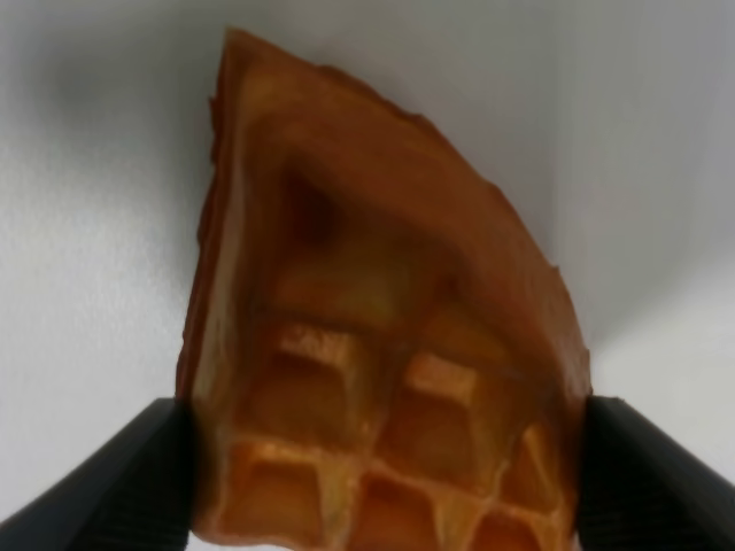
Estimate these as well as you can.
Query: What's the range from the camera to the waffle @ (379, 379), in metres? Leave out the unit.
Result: 0.095
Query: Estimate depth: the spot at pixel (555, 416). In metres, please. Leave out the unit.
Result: 0.101
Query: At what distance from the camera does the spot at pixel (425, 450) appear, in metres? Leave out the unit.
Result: 0.098
